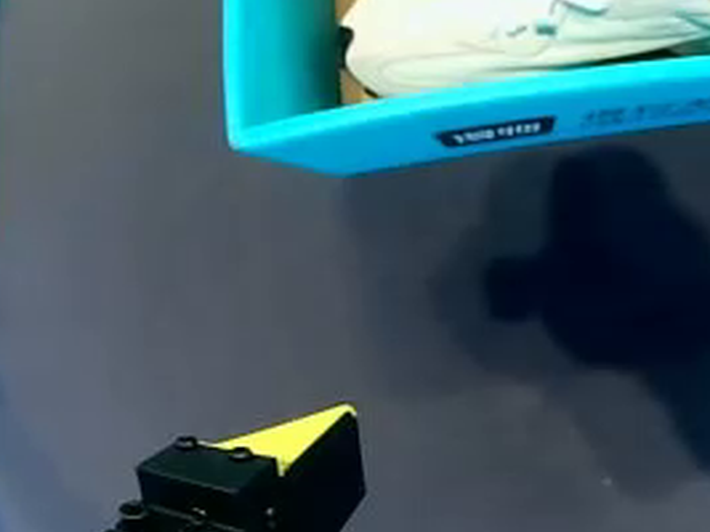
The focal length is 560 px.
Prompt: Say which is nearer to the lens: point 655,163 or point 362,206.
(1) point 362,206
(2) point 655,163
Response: 2

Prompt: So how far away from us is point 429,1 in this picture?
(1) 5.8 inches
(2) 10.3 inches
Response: 2

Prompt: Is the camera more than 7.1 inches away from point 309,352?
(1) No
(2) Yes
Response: 2

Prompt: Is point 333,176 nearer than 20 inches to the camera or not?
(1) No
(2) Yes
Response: 2

